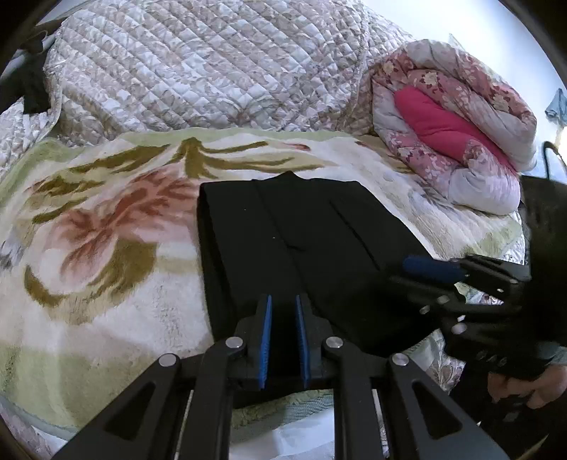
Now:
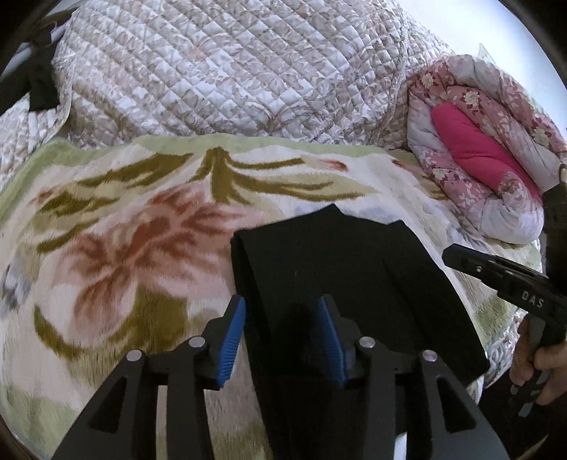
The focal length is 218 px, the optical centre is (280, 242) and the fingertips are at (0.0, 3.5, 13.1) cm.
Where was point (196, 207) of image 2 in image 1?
[170, 181]
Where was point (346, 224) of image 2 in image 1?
[300, 185]
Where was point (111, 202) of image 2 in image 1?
[98, 185]
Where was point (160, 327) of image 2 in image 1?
[132, 266]
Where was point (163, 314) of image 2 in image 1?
[136, 255]
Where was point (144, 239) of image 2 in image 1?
[125, 206]
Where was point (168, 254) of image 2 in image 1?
[145, 213]
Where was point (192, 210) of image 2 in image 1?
[167, 182]
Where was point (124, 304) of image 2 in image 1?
[104, 256]
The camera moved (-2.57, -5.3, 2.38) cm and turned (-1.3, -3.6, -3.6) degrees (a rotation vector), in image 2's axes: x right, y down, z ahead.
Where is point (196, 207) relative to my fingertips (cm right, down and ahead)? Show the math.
Match in image 1: (170, 181)
Lens distortion: too large to triangulate
Depth ≈ 22.5 cm
Right of the camera ≈ -9.2 cm
Down from the camera ≈ -3.9 cm
Offset = (right, down, depth) − fingertips = (-9.2, -3.9, 22.5) − (0.0, 3.5, 13.1) = (-9.2, -7.4, 9.4) cm
Between the fingers? no
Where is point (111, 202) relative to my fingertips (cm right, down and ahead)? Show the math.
Match in image 1: (98, 185)
Lens distortion: too large to triangulate
Depth ≈ 21.2 cm
Right of the camera ≈ -21.4 cm
Down from the camera ≈ -5.1 cm
Offset = (right, down, depth) − fingertips = (-21.4, -5.1, 21.2) − (0.0, 3.5, 13.1) = (-21.4, -8.6, 8.1) cm
Between the fingers? no
